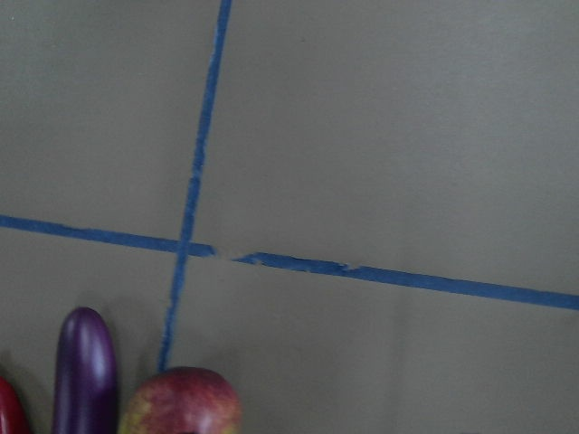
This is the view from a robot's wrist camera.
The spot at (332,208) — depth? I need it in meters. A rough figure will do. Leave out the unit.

0.32

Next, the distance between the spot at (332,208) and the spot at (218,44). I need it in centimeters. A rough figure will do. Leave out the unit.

17

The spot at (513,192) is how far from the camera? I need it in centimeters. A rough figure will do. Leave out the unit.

30

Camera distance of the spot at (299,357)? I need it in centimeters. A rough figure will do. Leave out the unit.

31

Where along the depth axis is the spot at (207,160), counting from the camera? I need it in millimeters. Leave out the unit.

343

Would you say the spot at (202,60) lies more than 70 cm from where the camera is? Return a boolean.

False

